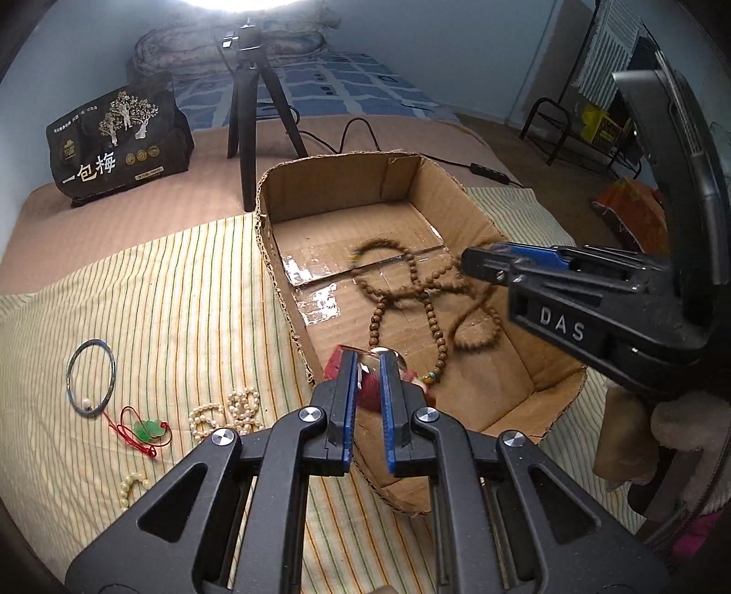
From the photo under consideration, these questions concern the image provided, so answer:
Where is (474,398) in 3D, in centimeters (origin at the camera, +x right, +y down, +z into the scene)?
(8.0, 8.1, 18.6)

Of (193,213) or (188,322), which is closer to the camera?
(188,322)

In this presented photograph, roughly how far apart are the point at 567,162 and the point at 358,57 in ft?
5.297

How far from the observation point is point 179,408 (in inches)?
6.03

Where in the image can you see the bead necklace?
(425, 293)

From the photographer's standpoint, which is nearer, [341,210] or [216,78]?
[341,210]

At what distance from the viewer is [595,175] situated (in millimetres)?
1604

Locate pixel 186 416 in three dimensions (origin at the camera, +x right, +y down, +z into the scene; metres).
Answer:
(-0.125, 0.089, 0.152)

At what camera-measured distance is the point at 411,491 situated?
0.131m

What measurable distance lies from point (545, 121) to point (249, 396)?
250.7 cm

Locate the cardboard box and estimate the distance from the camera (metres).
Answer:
(329, 183), 0.249 metres

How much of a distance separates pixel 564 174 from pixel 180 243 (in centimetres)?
194.7

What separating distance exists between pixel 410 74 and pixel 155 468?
71.96 inches

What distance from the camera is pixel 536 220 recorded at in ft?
1.116

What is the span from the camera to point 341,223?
0.266 metres

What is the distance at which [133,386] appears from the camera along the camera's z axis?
0.151 metres

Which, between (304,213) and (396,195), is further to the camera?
(396,195)

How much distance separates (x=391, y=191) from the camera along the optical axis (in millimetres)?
288

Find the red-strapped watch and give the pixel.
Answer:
(366, 389)

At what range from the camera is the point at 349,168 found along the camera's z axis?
24.7cm
